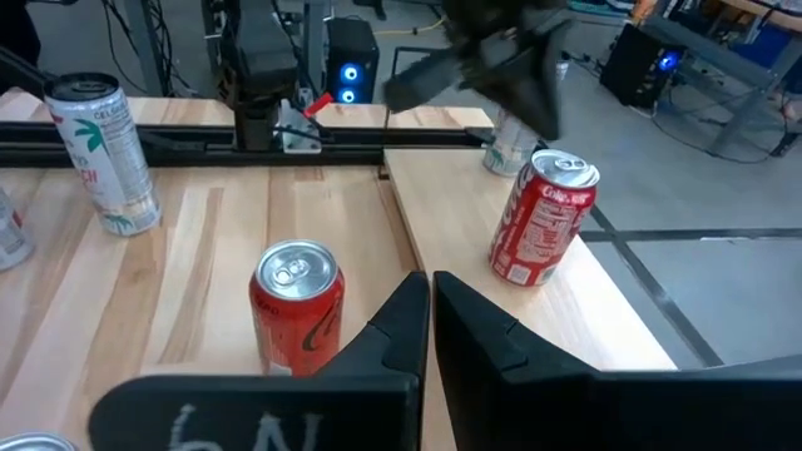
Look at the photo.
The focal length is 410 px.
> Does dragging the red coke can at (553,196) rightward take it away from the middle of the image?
yes
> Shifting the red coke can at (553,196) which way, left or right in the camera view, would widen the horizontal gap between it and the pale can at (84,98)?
right
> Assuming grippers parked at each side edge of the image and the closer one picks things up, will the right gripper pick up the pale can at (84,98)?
no
